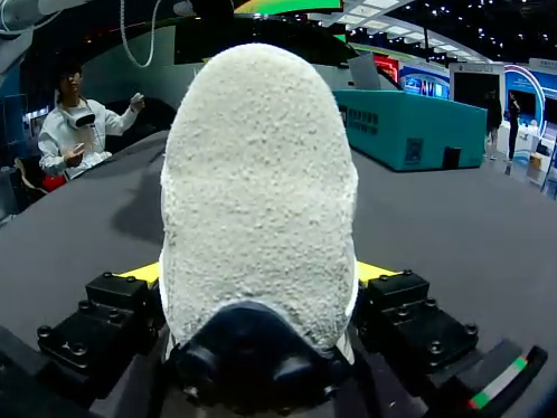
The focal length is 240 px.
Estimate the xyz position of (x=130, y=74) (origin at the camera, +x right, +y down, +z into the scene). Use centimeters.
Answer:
(-162.8, -144.7, 192.2)

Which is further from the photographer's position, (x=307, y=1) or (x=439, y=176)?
(x=307, y=1)

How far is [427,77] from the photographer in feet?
16.314

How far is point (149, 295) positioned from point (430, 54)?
8133 millimetres

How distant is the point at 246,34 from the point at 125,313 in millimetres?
2676

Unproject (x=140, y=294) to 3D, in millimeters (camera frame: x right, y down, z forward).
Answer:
(-47, 32, 70)

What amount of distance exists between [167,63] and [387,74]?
2595 mm

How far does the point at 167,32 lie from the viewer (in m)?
1.803

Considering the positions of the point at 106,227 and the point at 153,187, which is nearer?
the point at 106,227

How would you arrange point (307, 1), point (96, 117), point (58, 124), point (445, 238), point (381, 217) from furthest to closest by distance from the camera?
point (307, 1) → point (96, 117) → point (58, 124) → point (381, 217) → point (445, 238)

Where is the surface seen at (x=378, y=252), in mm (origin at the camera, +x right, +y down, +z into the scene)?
(86, 39, 190)

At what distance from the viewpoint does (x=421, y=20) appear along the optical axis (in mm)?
4311

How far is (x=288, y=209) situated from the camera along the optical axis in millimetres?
62

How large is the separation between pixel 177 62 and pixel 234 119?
265.1 centimetres

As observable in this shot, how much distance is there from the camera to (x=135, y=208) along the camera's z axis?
0.250 m

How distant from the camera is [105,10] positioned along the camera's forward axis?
5.710ft

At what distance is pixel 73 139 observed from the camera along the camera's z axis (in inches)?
35.79

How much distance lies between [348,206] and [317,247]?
0.052 feet

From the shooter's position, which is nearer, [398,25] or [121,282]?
[121,282]

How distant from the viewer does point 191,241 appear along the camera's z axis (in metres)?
0.062

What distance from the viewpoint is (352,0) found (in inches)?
173.45

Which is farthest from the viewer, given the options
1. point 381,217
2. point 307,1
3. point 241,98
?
point 307,1

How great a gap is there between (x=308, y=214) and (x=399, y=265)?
0.149m
